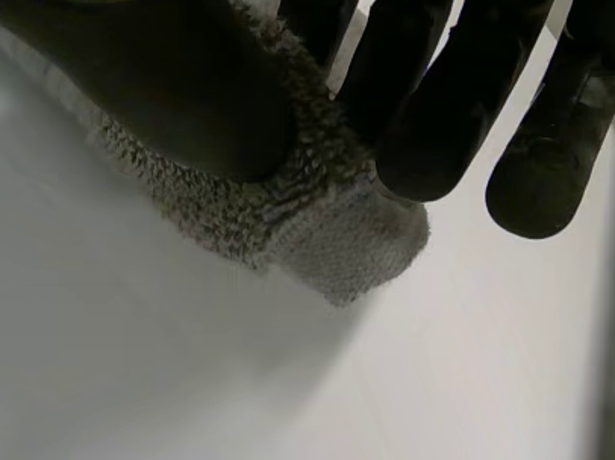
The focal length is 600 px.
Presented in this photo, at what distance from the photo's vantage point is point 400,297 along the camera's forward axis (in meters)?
0.226

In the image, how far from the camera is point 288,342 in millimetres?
183

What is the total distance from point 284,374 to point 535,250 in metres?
0.195

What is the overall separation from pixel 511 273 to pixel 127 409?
0.209 meters

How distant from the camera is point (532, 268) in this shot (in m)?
0.311

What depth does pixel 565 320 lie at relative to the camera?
323mm

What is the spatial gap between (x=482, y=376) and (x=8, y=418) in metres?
0.186

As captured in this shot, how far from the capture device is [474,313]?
259mm

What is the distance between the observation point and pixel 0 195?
5.41 inches

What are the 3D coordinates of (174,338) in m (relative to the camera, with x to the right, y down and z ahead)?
(-0.034, 0.028, 0.157)

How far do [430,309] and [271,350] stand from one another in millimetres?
85

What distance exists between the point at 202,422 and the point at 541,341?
20.4 cm

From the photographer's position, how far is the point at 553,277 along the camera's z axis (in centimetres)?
32.6

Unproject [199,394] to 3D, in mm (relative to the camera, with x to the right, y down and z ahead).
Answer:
(-28, 43, 158)

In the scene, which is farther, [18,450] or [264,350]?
[264,350]

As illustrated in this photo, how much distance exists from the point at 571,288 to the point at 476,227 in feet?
0.321

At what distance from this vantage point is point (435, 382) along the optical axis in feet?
0.746

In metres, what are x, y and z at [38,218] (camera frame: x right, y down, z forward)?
(-0.062, -0.003, 0.142)

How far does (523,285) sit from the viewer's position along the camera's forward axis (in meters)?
0.299

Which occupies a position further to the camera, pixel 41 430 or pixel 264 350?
pixel 264 350
